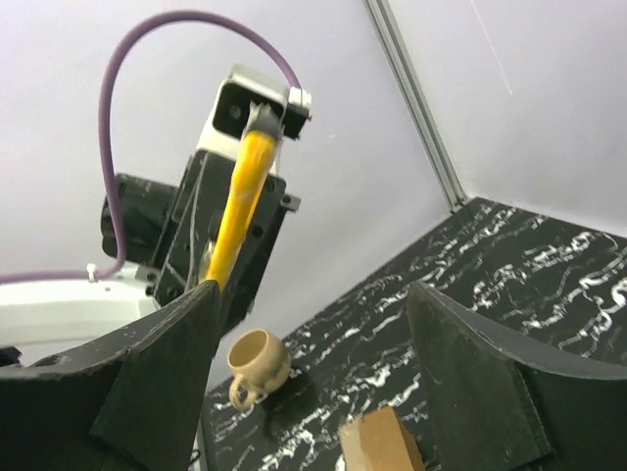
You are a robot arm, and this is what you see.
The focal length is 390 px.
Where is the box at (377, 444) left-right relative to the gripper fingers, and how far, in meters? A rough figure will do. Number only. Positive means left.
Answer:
-0.07
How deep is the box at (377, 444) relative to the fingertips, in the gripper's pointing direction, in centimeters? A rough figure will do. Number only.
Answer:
2
